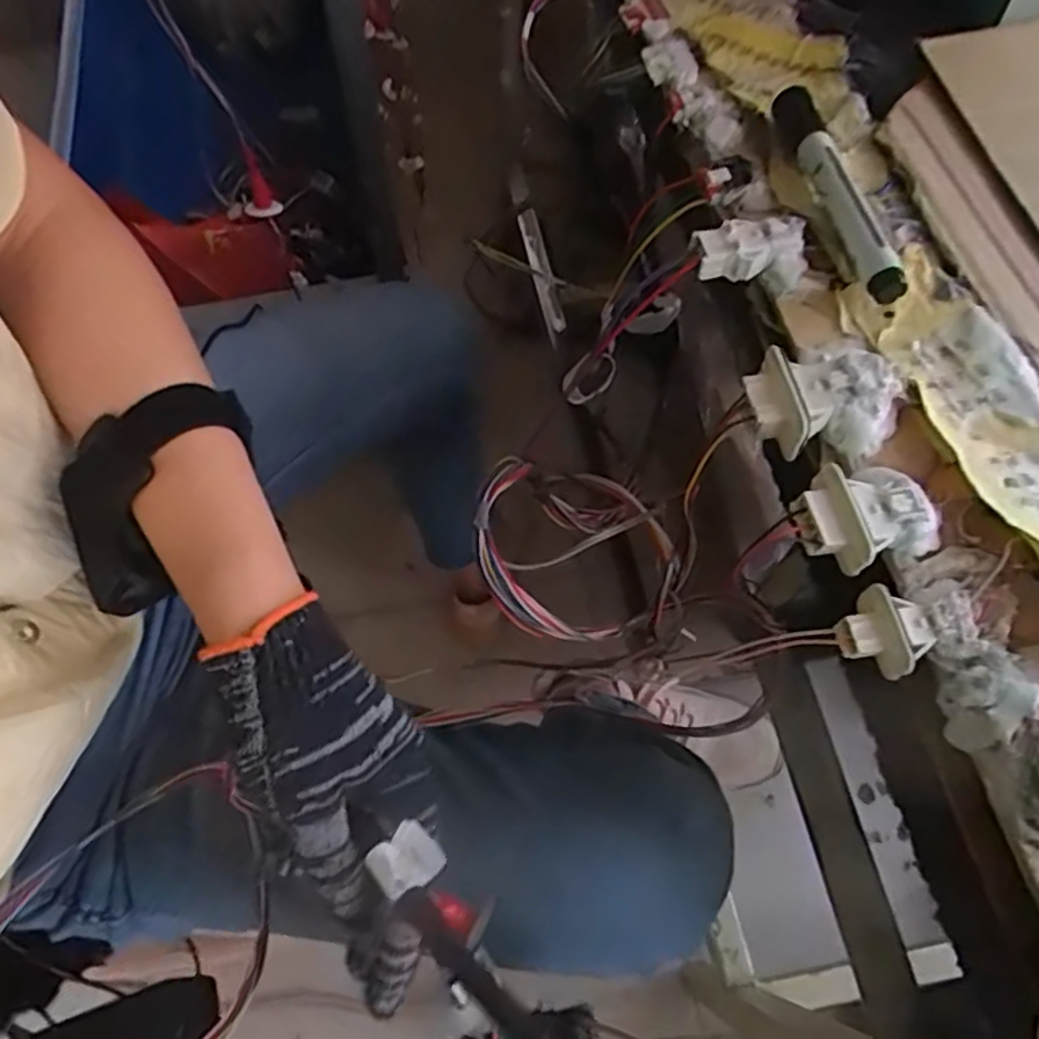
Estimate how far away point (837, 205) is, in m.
0.351
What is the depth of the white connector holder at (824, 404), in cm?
31.0
